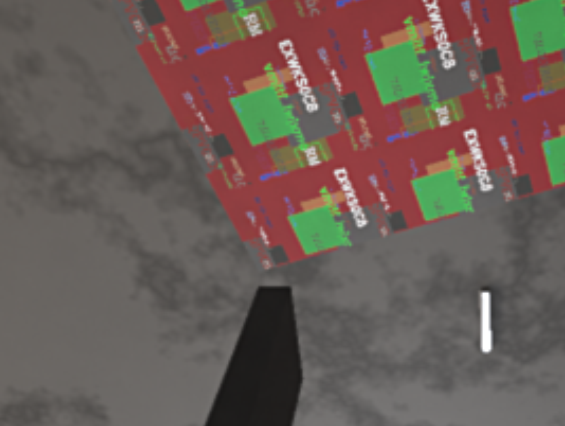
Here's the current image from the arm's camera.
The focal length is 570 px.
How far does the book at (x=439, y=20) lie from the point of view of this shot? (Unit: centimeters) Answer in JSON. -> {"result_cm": 21.5}
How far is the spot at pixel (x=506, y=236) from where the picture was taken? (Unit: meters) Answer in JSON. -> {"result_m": 0.283}
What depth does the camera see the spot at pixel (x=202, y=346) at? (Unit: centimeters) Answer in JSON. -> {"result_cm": 35.9}
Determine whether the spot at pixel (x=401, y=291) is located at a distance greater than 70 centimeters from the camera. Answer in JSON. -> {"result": false}
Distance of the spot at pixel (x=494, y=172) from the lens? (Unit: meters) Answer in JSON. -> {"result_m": 0.243}
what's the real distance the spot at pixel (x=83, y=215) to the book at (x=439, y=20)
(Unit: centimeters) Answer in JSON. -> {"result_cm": 20.7}
